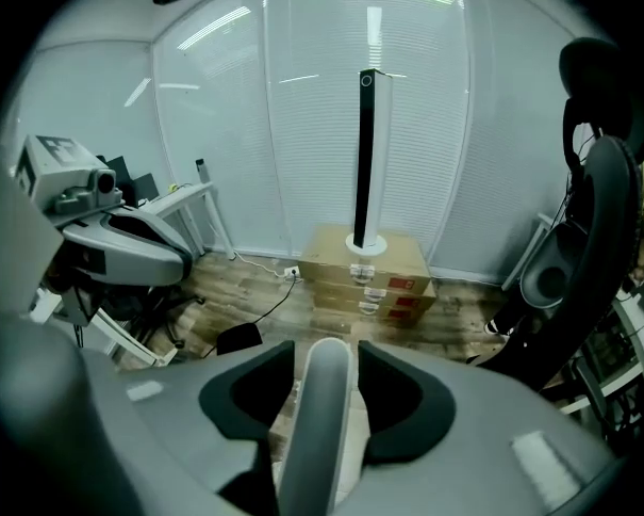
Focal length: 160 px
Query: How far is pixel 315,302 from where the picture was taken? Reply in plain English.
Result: Roughly 104.5 centimeters from the viewpoint.
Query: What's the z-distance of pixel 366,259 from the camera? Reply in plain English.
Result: 84.1 centimeters.
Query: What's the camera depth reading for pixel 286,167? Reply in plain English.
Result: It's roughly 99.8 centimeters from the lens.
